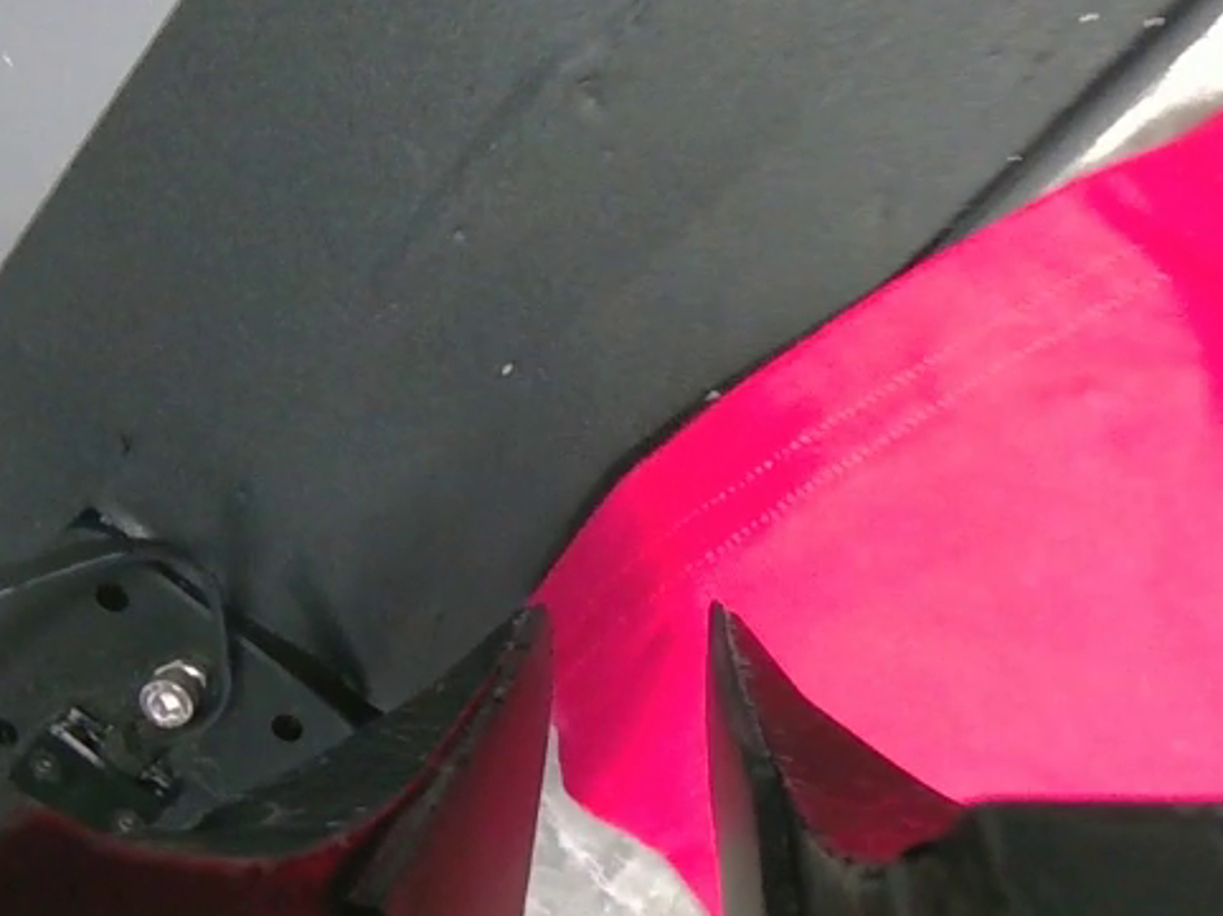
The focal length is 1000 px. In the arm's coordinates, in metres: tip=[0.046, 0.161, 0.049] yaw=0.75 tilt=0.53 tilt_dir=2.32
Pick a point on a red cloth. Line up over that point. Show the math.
Red cloth: at (1082, 518)
Spot straight below the gripper: (632, 548)
Gap right in the image ≈ 0.083 m
Gap up in the image ≈ 0.003 m
Image right, in the arm's axes = (cos(yaw), sin(yaw)) = (cos(0.75), sin(0.75)) = (0.732, 0.682)
Image up, in the arm's axes = (-sin(yaw), cos(yaw)) = (-0.682, 0.732)
Move = gap right × image right + gap up × image up = 0.083 × (0.732, 0.682) + 0.003 × (-0.682, 0.732) = (0.059, 0.059) m
Target = tip + move = (0.046, 0.161) + (0.059, 0.059) = (0.105, 0.220) m
Distance to move = √(0.059² + 0.059²) = 0.083 m
Already lined up (within 0.02 m)? 0.083 ≥ 0.02, so no
